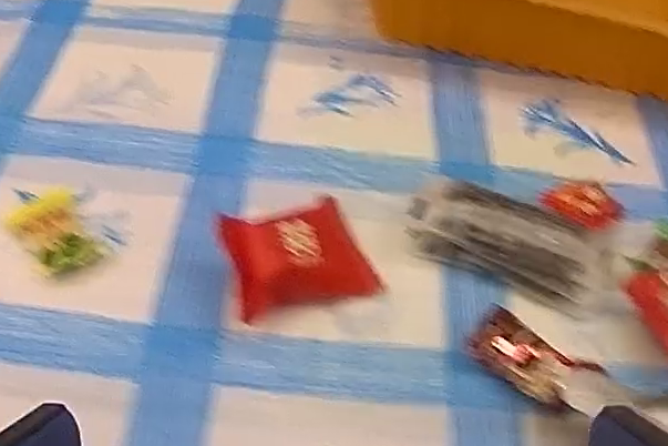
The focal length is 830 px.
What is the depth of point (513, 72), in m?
0.46
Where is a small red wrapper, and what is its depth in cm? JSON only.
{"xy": [581, 202], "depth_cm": 36.0}
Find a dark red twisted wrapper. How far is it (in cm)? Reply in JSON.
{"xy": [520, 355], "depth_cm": 30.6}
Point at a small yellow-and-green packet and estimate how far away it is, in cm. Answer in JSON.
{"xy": [51, 233], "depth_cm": 33.4}
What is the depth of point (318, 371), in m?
0.31
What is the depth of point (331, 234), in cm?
33.4
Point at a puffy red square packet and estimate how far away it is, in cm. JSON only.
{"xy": [295, 257], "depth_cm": 31.5}
